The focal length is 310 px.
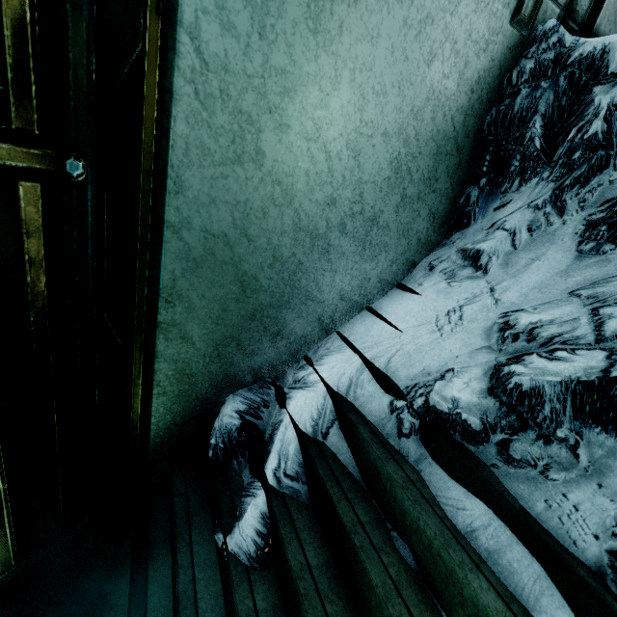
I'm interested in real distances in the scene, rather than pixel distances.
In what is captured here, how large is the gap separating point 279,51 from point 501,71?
3.49ft

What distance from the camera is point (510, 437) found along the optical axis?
922 mm

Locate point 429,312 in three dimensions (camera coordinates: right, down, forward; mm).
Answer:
(550, 20, 1403)

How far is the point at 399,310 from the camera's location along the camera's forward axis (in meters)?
1.53

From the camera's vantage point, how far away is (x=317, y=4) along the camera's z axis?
1021 millimetres

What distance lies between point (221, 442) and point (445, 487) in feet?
3.15

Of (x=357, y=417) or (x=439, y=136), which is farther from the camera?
(x=439, y=136)

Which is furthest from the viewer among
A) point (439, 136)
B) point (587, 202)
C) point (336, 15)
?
point (439, 136)

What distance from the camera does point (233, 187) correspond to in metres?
1.15

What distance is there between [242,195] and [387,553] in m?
1.29

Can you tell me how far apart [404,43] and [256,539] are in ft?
6.33

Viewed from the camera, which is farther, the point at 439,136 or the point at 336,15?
the point at 439,136

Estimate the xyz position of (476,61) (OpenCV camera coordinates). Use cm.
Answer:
(73, -107, 133)

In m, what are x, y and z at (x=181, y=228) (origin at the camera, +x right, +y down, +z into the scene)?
(-0.47, -0.30, 1.14)

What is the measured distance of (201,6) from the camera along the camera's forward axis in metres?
0.91

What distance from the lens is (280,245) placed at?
1.32 m

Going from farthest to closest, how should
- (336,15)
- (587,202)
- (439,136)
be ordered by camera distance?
(439,136) > (587,202) > (336,15)

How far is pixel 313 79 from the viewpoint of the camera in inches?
43.6

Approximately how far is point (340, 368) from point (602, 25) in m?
2.10

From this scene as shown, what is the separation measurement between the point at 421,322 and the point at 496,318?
31cm

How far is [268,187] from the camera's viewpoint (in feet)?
3.94

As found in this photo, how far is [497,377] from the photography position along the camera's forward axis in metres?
1.00

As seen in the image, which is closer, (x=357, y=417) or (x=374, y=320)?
(x=357, y=417)
